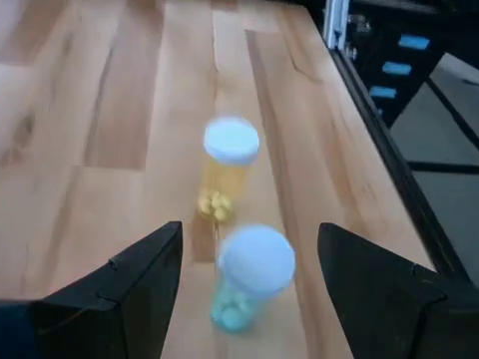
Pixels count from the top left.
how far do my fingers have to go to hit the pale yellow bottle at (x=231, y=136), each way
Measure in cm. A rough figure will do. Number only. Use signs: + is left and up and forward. (1, 2, 6)
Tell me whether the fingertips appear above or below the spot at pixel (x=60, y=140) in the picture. below
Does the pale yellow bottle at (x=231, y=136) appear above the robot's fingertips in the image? yes
